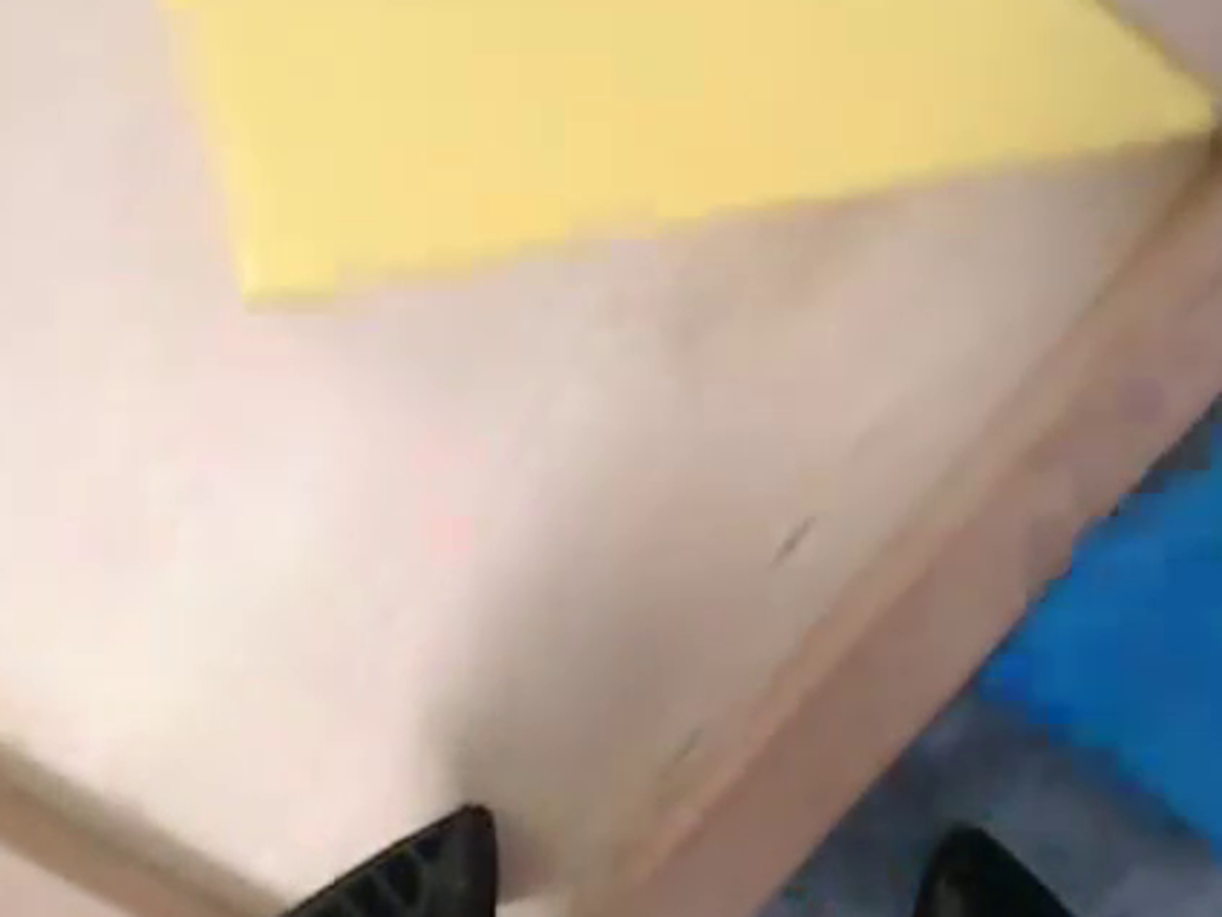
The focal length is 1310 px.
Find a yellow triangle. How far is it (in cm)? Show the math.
Position in the image: (621, 93)
Endpoints: (203, 131), (1203, 131)
Size in pixels = 1203 - 203 = 1000 px
True size ≈ 7.3 cm
Distance = focal length * true size / size in pixels = 1310 * 7.3 / 1000 = 9.6 cm
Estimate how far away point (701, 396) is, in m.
0.11
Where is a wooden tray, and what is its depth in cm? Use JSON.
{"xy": [889, 725], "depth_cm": 11.0}
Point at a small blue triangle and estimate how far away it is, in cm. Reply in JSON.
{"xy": [1183, 641], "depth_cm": 10.8}
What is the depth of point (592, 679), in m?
0.12
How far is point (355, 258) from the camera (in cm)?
10.0
